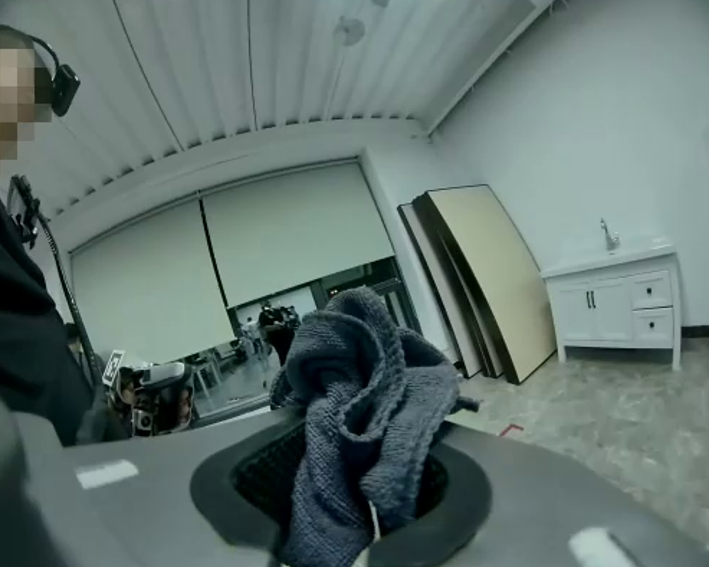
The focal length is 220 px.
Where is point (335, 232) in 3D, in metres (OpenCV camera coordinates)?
(-0.190, -0.525, 2.194)

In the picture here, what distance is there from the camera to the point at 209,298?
69.15 inches

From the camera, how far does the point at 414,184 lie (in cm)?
231.1

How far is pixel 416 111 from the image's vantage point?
2254 mm

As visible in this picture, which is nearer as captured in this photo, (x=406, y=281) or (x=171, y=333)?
(x=171, y=333)

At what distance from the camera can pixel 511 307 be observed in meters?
1.621

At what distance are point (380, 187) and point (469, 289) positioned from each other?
137.3 cm

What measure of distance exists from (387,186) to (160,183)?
224.3cm

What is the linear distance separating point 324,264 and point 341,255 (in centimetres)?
20.0

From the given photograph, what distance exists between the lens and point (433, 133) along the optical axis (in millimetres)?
2500

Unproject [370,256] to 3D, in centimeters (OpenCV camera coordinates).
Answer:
(16.6, -28.1, 226.8)

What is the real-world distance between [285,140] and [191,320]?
76.06 inches

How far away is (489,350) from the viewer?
168.5cm

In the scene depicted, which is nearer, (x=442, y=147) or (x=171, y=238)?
(x=171, y=238)

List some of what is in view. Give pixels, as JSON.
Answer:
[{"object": "dark grey cloth", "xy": [360, 425]}]

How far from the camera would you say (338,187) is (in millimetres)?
2284

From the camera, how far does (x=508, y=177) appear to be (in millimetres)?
1896
